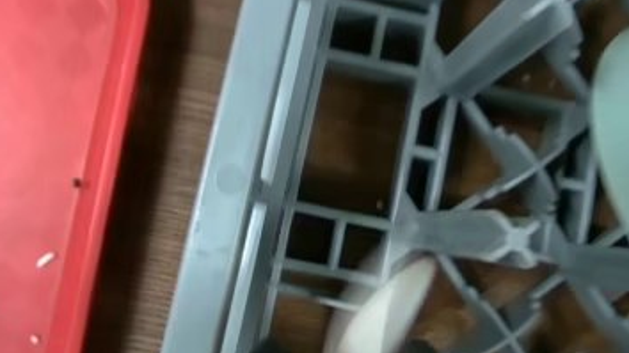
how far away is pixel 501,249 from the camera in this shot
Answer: 13 centimetres
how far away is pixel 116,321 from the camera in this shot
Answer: 20 centimetres
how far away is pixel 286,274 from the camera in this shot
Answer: 20 centimetres
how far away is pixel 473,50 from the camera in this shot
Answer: 16 centimetres
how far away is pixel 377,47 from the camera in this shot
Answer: 20 centimetres
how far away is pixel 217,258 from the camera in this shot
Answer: 11 centimetres
